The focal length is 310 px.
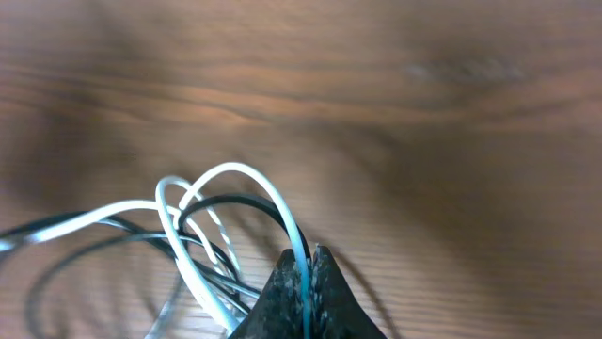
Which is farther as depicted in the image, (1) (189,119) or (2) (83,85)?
(2) (83,85)

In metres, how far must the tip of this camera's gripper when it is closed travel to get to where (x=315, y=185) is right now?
0.127

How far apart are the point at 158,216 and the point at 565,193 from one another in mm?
282

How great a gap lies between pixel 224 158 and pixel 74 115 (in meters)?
0.142

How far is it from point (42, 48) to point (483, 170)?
38.3 centimetres

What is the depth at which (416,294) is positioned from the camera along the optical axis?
7.72 inches

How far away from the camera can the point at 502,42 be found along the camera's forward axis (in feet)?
0.721

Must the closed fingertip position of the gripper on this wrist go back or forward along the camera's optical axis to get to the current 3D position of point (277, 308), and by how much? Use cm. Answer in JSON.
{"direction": "back", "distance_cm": 3.6}

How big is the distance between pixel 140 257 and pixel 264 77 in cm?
16.6

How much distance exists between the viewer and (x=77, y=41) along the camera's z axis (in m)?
0.273

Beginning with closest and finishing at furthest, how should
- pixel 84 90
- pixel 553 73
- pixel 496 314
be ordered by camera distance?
1. pixel 496 314
2. pixel 553 73
3. pixel 84 90

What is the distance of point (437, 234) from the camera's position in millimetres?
201

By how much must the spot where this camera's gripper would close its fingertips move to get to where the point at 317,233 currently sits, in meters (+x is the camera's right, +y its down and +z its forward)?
(0.014, 0.010, 0.117)

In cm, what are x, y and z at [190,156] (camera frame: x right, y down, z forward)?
(-8.3, -0.9, 23.6)

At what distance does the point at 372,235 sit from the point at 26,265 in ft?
0.878

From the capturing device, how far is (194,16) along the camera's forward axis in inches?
10.27

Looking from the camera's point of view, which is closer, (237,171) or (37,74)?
(237,171)

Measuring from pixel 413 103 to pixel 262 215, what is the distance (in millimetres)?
135

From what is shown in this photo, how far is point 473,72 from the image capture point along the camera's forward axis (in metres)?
0.218

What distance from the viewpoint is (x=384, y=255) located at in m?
0.203

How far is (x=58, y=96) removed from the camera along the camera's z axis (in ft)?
0.866

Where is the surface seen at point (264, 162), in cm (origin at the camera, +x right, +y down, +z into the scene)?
(-2.5, -0.4, 22.7)

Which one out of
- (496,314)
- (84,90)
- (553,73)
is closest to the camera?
(496,314)

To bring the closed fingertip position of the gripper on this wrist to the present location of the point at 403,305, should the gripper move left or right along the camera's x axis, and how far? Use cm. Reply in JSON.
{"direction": "right", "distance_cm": 6.8}

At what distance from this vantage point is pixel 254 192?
0.733 feet

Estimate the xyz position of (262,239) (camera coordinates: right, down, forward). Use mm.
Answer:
(-25, 51, 216)

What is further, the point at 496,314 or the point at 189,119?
the point at 189,119
